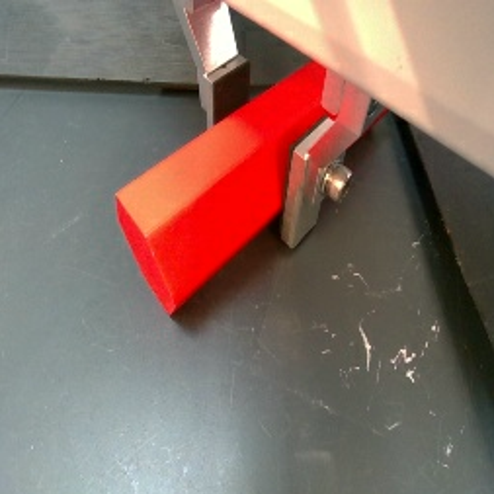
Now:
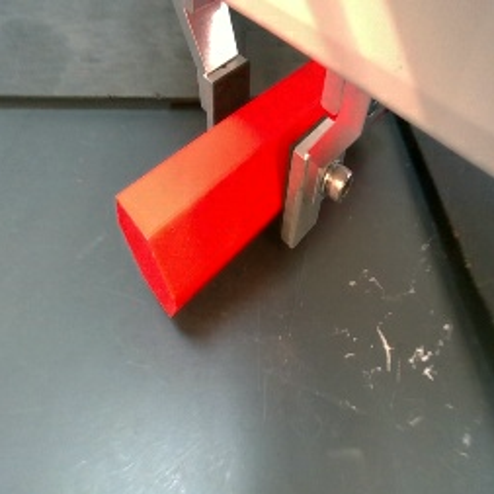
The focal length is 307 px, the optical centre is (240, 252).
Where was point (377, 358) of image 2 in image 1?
[356, 356]
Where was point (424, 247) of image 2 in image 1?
[415, 244]
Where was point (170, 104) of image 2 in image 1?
[161, 90]
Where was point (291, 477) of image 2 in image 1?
[253, 477]
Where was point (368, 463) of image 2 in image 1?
[338, 468]
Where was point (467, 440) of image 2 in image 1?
[450, 450]
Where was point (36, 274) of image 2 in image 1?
[7, 251]
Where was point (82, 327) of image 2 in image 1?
[49, 306]
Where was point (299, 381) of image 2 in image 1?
[270, 376]
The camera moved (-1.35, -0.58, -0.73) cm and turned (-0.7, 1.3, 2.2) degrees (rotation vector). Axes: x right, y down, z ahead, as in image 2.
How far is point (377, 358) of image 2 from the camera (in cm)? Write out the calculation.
In image 1: (356, 356)
Lens distortion: small, but non-square pixels can throw off triangulation
Depth ≈ 12.3 cm
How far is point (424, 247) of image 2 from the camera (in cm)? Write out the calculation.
In image 1: (415, 244)
Lens distortion: small
With the camera's turn undone = (415, 244) rotated by (0.7, -1.3, -2.2) degrees = (405, 234)
Shift in x = 405 - 424 = -19 px
Pixels from centre = 405 - 240 = 165 px
Depth = (focal length · move right - pixels from centre · move ahead) / shift = (307 · (-1.35) - 165 · (-0.73)) / (-19) = (-414.45 - (-120.45)) / (-19) = -294 / (-19) = 15.5 cm
